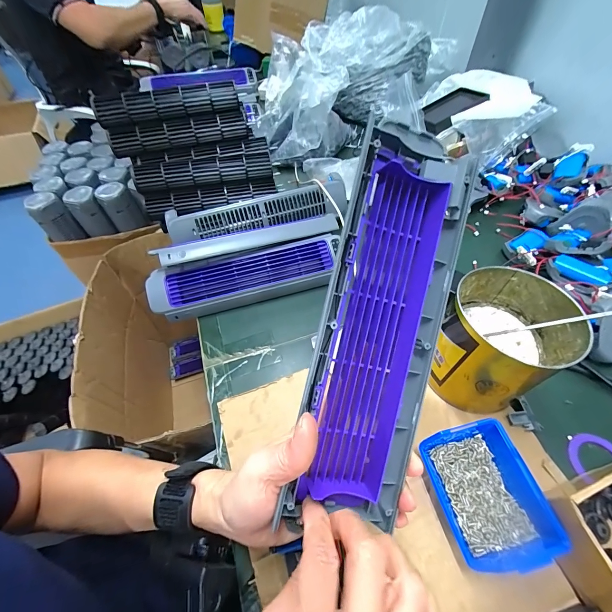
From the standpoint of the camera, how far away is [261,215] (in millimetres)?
491

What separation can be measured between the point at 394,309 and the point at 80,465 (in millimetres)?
302

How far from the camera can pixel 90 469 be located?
0.845 feet

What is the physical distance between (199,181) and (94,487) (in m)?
0.43

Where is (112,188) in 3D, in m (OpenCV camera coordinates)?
(-0.501, -0.303, 0.773)

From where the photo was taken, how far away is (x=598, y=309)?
1.243 feet

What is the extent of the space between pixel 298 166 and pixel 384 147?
498 mm

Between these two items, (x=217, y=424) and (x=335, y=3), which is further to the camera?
(x=335, y=3)

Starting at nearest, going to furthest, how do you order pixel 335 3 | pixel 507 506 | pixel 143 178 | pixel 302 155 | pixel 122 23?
1. pixel 507 506
2. pixel 143 178
3. pixel 302 155
4. pixel 122 23
5. pixel 335 3

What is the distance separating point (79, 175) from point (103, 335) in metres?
0.44

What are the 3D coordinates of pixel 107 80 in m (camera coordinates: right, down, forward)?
(-0.569, -0.648, 0.856)

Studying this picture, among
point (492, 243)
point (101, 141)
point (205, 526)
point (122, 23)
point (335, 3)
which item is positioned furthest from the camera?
point (335, 3)

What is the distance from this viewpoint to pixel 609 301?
1.242ft

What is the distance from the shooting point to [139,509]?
23.9 centimetres

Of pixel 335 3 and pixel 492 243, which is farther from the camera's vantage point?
pixel 335 3

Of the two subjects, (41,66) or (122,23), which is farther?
(41,66)

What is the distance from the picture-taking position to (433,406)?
0.37 m

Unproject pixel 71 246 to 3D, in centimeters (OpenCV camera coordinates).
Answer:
(-64.6, -16.3, 82.1)

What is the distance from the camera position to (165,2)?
2.323 feet

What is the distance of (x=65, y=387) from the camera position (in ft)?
2.84

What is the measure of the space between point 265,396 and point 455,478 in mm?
223

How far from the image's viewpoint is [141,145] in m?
0.48

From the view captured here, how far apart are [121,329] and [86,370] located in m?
0.21
